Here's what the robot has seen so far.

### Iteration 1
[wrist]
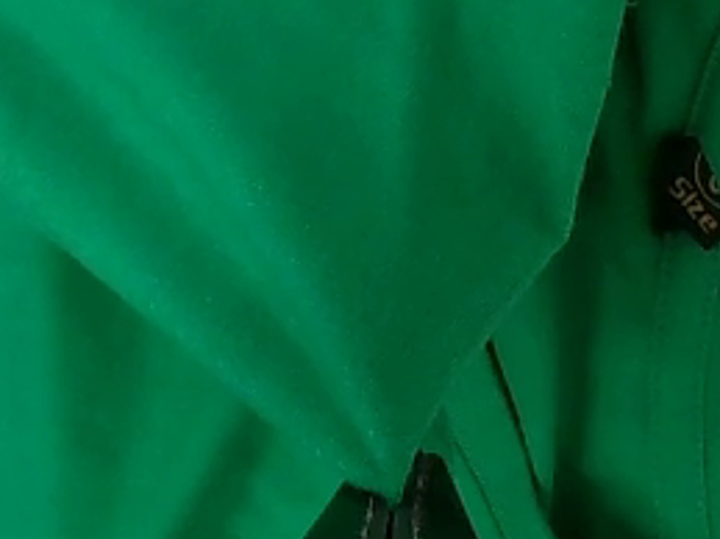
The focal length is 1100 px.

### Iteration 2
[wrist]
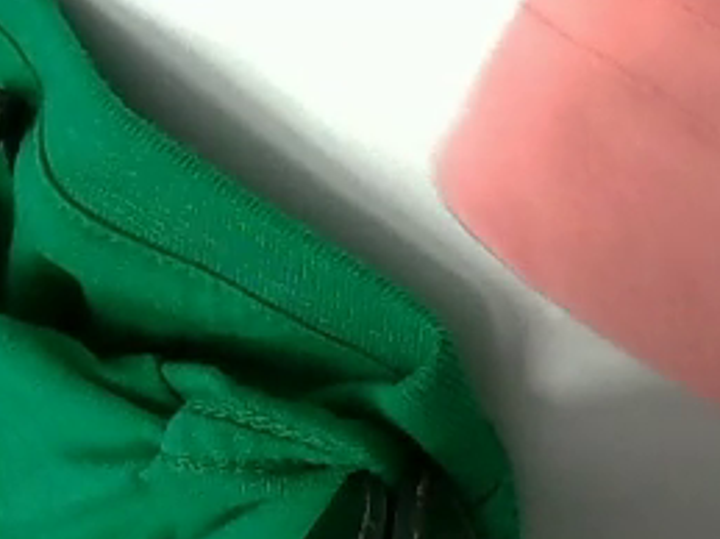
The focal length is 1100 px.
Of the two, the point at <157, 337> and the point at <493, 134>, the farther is the point at <157, 337>.
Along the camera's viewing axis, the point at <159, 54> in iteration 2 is 153 millimeters out.
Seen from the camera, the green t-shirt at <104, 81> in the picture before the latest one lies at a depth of 212 millimeters.
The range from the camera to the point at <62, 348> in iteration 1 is 259 millimeters.
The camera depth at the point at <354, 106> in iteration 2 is 137 millimeters.
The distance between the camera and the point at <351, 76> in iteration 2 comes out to 135 millimeters.
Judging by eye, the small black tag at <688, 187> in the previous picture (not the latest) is 189 millimeters from the camera.
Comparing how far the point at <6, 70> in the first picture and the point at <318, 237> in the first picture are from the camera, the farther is the point at <6, 70> in the first picture.
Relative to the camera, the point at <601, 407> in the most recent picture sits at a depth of 129 millimeters.
